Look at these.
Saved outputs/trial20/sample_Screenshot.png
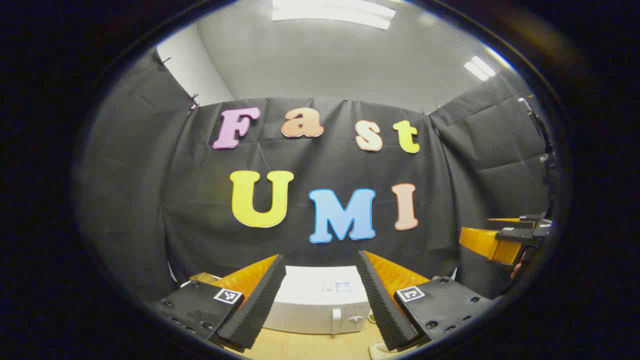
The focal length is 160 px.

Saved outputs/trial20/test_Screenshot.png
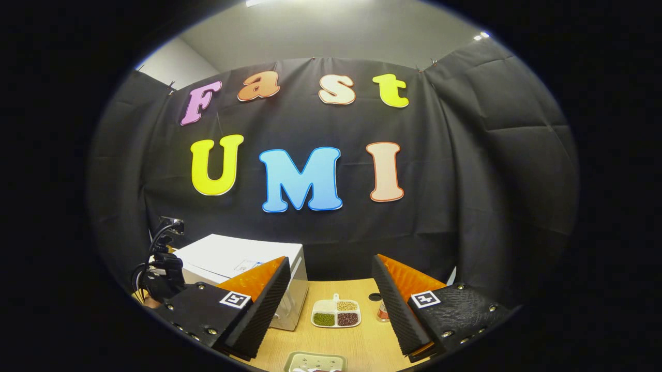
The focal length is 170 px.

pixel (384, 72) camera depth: 0.663m
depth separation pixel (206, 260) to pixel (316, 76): 0.327m
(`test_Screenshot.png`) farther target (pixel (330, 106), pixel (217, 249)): pixel (330, 106)
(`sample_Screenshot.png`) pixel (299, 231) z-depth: 0.745m
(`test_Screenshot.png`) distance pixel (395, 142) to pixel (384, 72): 0.521m
